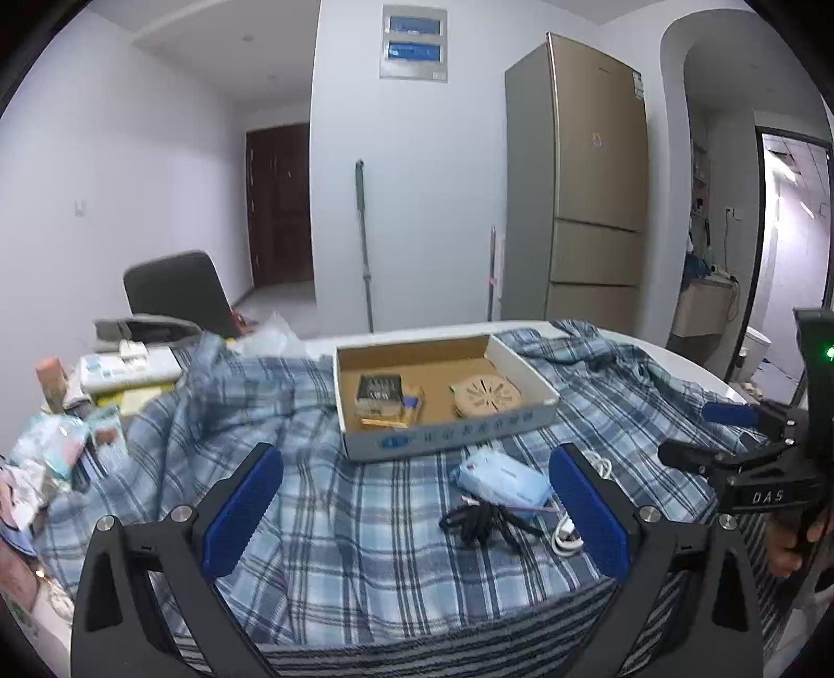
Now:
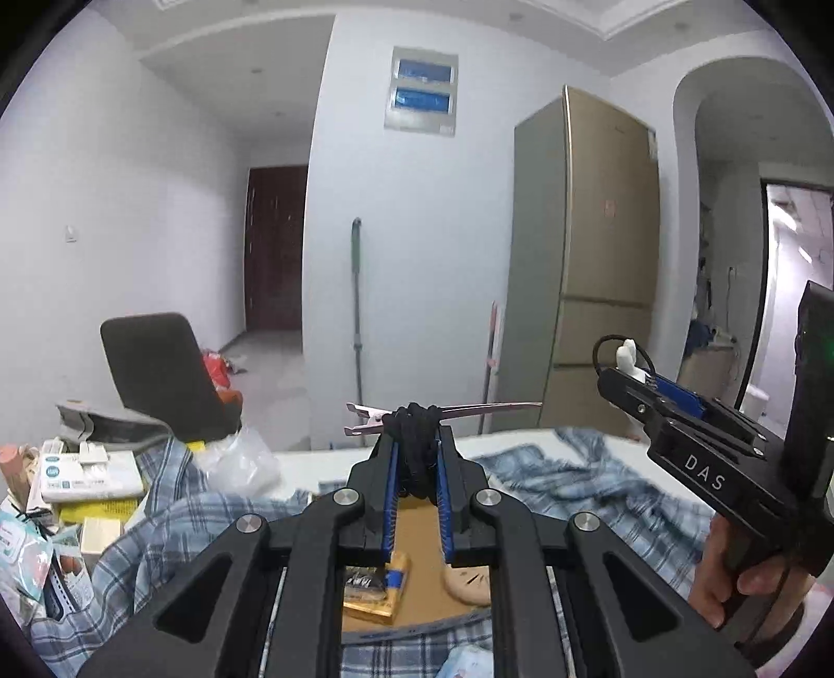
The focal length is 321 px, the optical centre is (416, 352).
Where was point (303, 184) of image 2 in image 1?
[303, 139]
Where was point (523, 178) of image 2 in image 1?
[515, 117]
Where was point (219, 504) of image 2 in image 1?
[255, 362]
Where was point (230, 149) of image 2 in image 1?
[225, 115]
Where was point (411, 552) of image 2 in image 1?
[423, 386]
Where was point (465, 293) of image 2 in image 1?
[465, 224]
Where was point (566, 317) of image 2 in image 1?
[561, 237]
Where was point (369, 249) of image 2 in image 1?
[373, 187]
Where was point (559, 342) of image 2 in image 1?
[556, 260]
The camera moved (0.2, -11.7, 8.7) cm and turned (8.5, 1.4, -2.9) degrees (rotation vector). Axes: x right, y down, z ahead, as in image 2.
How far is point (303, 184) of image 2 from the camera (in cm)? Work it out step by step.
Match in image 1: (303, 139)
Lens distortion: too large to triangulate
Estimated depth ≈ 340.8 cm
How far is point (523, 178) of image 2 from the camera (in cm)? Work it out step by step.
Match in image 1: (515, 117)
Lens distortion: too large to triangulate
Estimated depth ≈ 123.2 cm
